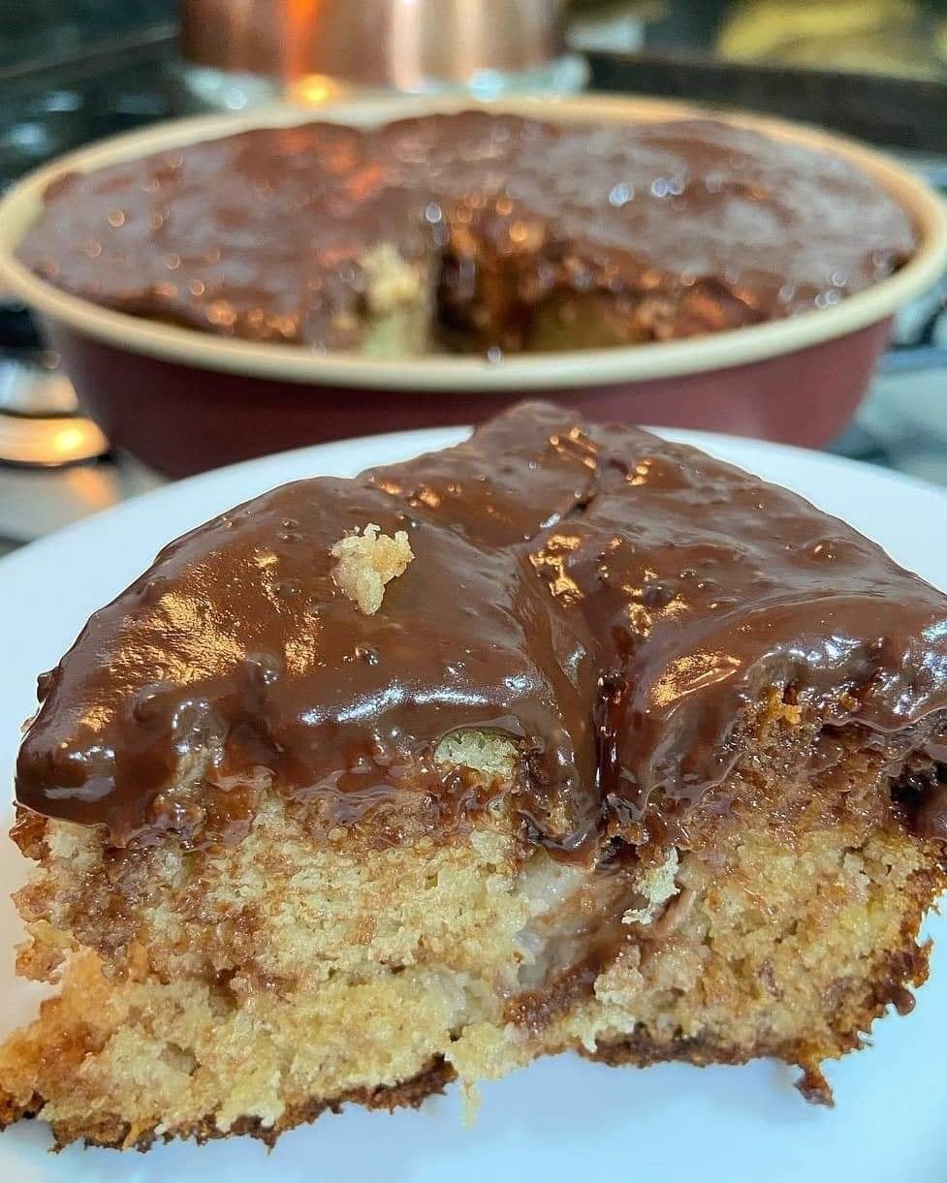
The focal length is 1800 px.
- What length does the banana cake at (474, 231) have in m?
- 0.205 m
- Am I right that the cake crumb at (369, 565) is wider than 0.02 m? Yes or no?
- no
- Is it the banana cake at (474, 231) or the cake crumb at (369, 565) that's closer to the camera?
- the cake crumb
